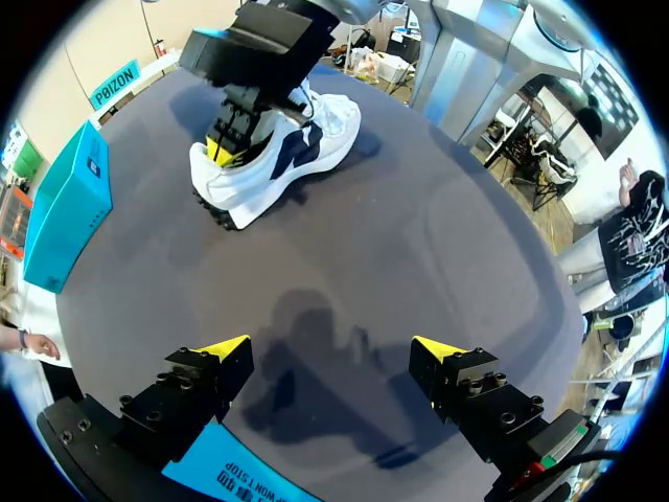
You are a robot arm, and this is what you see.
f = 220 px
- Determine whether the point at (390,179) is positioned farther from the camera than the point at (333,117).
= yes
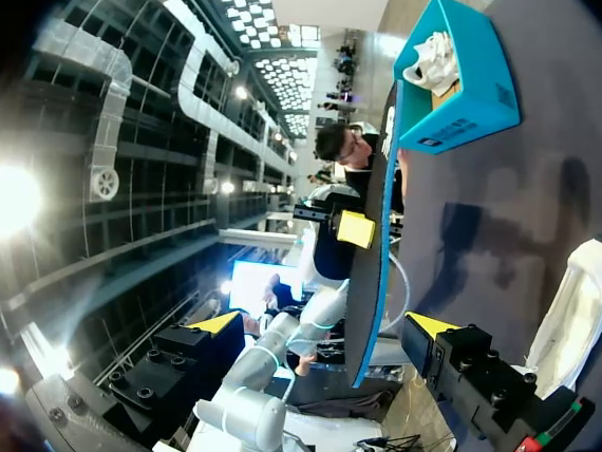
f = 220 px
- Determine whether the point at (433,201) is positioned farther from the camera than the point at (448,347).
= yes
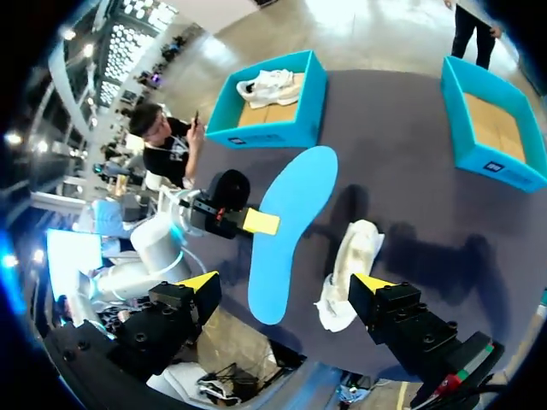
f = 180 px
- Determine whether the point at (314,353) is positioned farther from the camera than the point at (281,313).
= yes
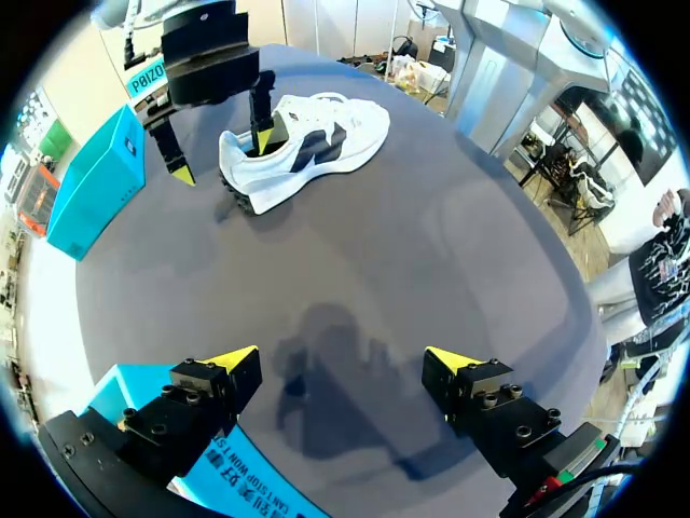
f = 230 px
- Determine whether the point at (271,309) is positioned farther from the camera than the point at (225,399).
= yes
